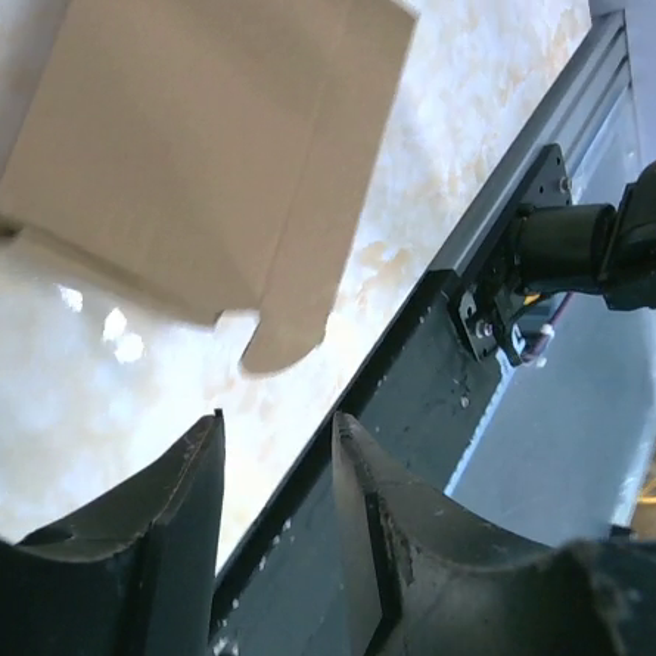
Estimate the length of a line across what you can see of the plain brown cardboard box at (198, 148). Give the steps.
Real size ≈ 10.7 cm
Edge pixels: (34, 99), (363, 199)
Size in the image = √((363 − 34)² + (199 − 99)²) = 344 px
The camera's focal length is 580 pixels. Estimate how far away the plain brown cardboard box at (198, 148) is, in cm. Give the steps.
Depth = focal length × real size / size in the image = 580 × 10.7 / 344 = 18.0 cm
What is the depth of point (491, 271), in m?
0.406
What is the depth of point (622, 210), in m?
0.375
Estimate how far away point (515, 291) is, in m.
0.425
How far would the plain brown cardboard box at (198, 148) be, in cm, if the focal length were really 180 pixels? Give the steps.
Depth = focal length × real size / size in the image = 180 × 10.7 / 344 = 5.6 cm
